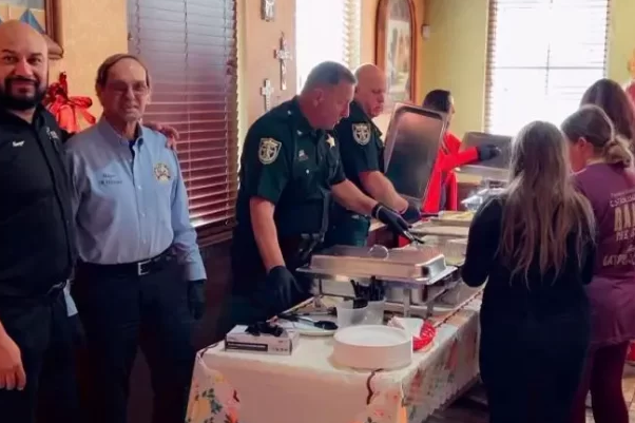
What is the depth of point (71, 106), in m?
2.428
